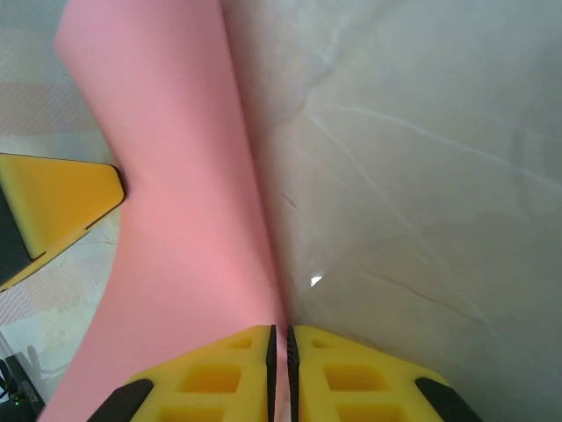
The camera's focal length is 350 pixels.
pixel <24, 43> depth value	0.190 m.
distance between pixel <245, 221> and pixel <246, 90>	0.035 m.
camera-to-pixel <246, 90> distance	0.088 m.
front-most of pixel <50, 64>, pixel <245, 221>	Pixel <245, 221>.
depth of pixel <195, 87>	0.097 m.
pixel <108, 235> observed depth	0.167 m.
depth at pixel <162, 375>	0.065 m.
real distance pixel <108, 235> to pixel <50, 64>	0.091 m.
